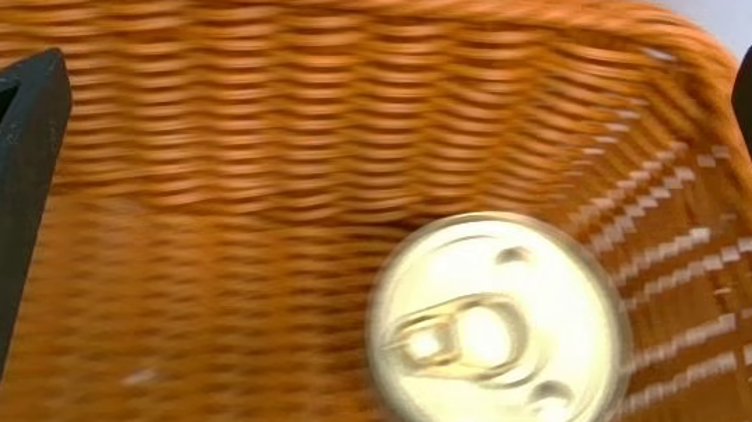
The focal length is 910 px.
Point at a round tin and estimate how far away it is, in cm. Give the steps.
Pixel: (496, 310)
Edge pixels: (368, 340), (629, 340)
Apparent size = 629 - 368 = 261 px
True size: about 6.9 cm
Distance from the camera = focal length * true size / apparent size = 910 * 6.9 / 261 = 24.1 cm
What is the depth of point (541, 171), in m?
0.280
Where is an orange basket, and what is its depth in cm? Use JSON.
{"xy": [322, 105], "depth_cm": 26.5}
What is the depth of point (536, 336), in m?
0.238
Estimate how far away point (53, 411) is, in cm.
25.2
